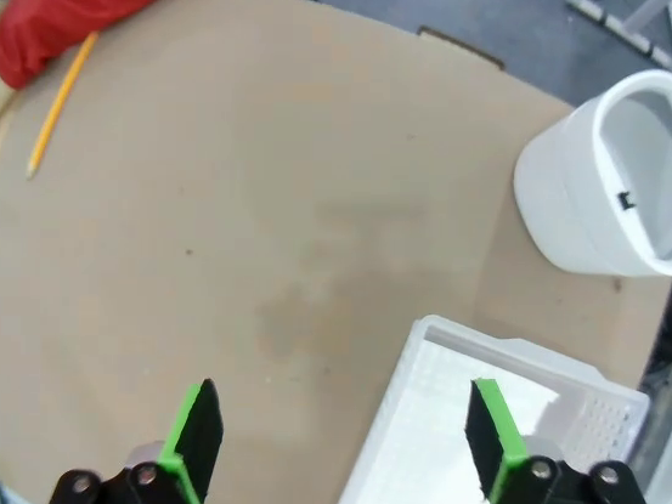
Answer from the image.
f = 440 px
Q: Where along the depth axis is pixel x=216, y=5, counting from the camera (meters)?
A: 0.37
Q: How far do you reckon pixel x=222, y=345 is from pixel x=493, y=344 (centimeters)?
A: 22
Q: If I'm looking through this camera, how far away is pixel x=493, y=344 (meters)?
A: 0.28
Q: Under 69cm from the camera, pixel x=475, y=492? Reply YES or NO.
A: YES
